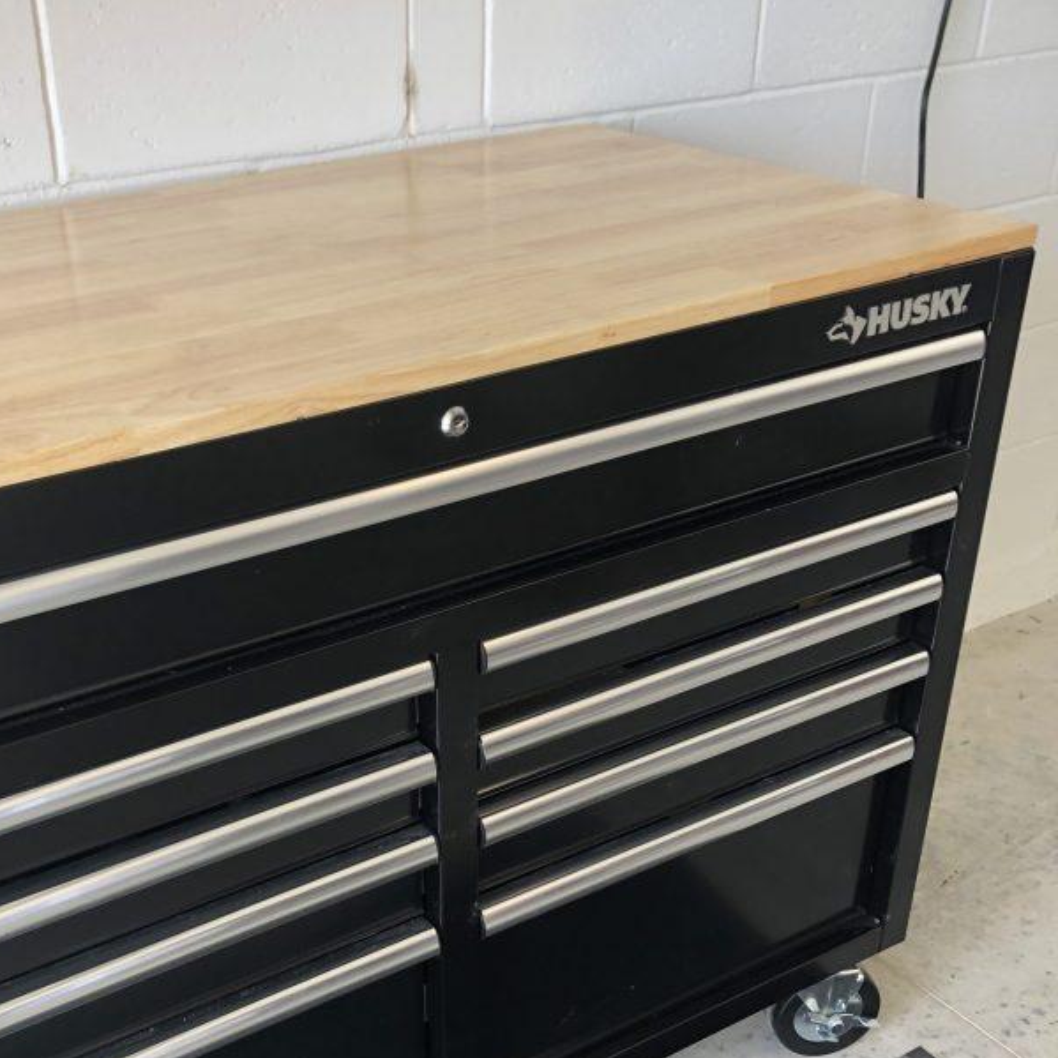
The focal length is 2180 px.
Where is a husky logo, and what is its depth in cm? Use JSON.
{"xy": [899, 313], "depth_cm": 164.6}
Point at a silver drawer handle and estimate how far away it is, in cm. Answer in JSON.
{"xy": [76, 892], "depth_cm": 148.8}
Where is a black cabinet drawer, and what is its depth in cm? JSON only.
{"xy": [75, 908], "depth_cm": 149.3}
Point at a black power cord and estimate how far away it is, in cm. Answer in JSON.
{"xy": [938, 36], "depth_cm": 230.7}
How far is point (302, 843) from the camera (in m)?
1.59
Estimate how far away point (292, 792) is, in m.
1.56
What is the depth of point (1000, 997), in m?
2.14
